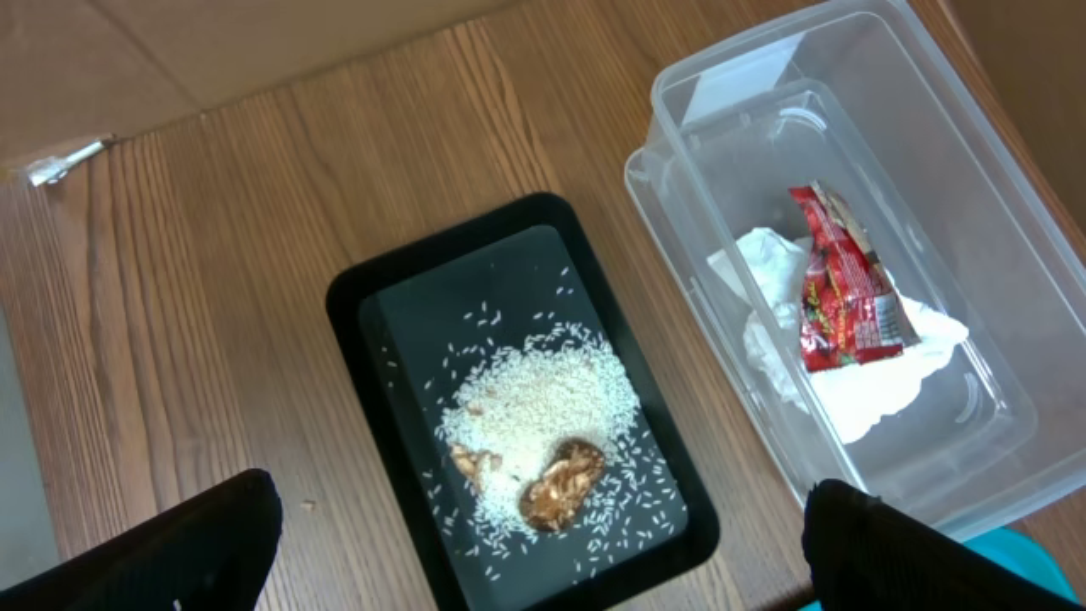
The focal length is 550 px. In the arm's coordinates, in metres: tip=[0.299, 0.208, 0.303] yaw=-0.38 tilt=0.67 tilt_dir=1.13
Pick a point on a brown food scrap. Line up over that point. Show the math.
Brown food scrap: at (555, 494)
Spot straight below the gripper: (523, 446)
Gap right in the image ≈ 0.023 m
Gap up in the image ≈ -0.032 m
Image right, in the arm's axes = (cos(yaw), sin(yaw)) = (cos(-0.38), sin(-0.38)) = (0.929, -0.371)
Image up, in the arm's axes = (-sin(yaw), cos(yaw)) = (0.371, 0.929)
Move = gap right × image right + gap up × image up = 0.023 × (0.929, -0.371) + (-0.032) × (0.371, 0.929) = (0.009, -0.038) m
Goal = tip + move = (0.299, 0.208) + (0.009, -0.038) = (0.308, 0.170) m
Distance to move = √(0.009² + (-0.038)²) = 0.039 m
Lined up before moving (within 0.02 m)? 0.039 ≥ 0.02, so no
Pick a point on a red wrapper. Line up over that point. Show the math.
Red wrapper: at (854, 328)
Spot straight below the gripper: (523, 446)
Gap right in the image ≈ 0.215 m
Gap up in the image ≈ 0.078 m
Image right, in the arm's axes = (cos(yaw), sin(yaw)) = (cos(-0.38), sin(-0.38)) = (0.929, -0.371)
Image up, in the arm's axes = (-sin(yaw), cos(yaw)) = (0.371, 0.929)
Move = gap right × image right + gap up × image up = 0.215 × (0.929, -0.371) + 0.078 × (0.371, 0.929) = (0.229, -0.007) m
Goal = tip + move = (0.299, 0.208) + (0.229, -0.007) = (0.528, 0.201) m
Distance to move = √(0.229² + (-0.007)²) = 0.229 m
Lined up before moving (within 0.02 m)? 0.229 ≥ 0.02, so no
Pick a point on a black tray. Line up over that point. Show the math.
Black tray: at (499, 262)
Spot straight below the gripper: (523, 446)
Gap right in the image ≈ -0.020 m
Gap up in the image ≈ 0.137 m
Image right, in the arm's axes = (cos(yaw), sin(yaw)) = (cos(-0.38), sin(-0.38)) = (0.929, -0.371)
Image up, in the arm's axes = (-sin(yaw), cos(yaw)) = (0.371, 0.929)
Move = gap right × image right + gap up × image up = -0.020 × (0.929, -0.371) + 0.137 × (0.371, 0.929) = (0.032, 0.135) m
Goal = tip + move = (0.299, 0.208) + (0.032, 0.135) = (0.331, 0.343) m
Distance to move = √(0.032² + 0.135²) = 0.139 m
Lined up before moving (within 0.02 m)? 0.139 ≥ 0.02, so no
